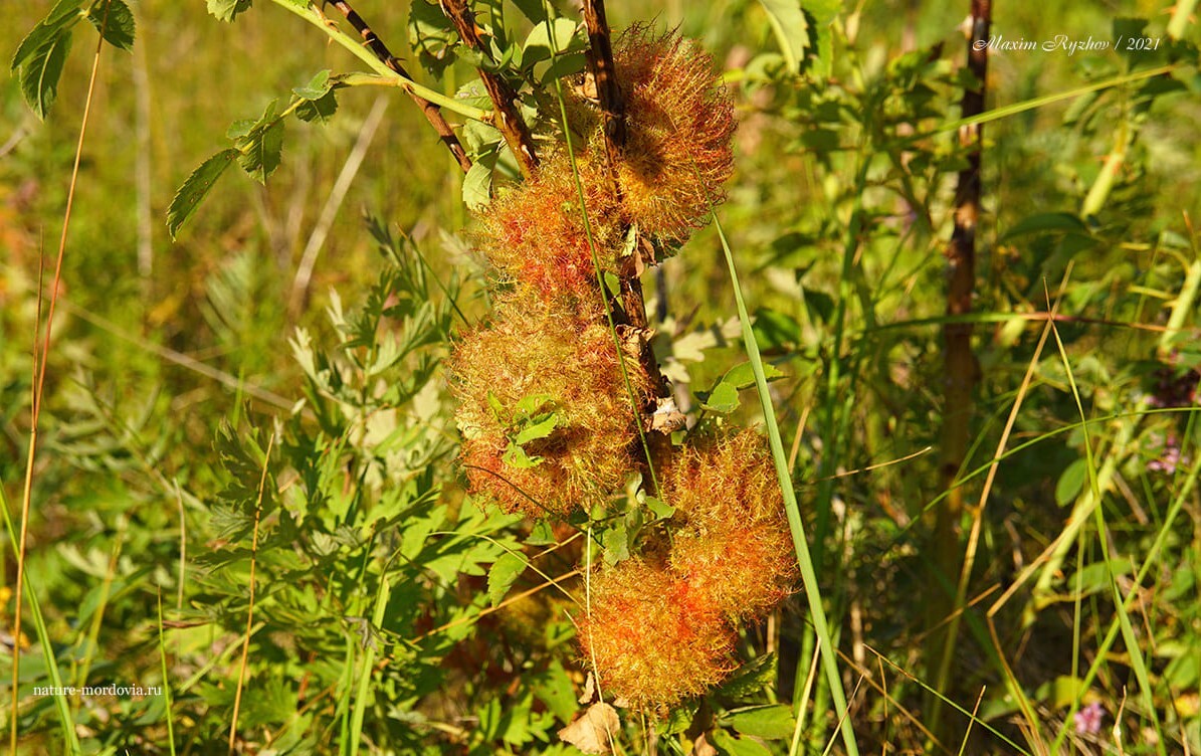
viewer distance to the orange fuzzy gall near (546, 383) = 0.32 metres
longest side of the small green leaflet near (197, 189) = 0.02 metres
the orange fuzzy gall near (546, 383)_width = 0.04 metres
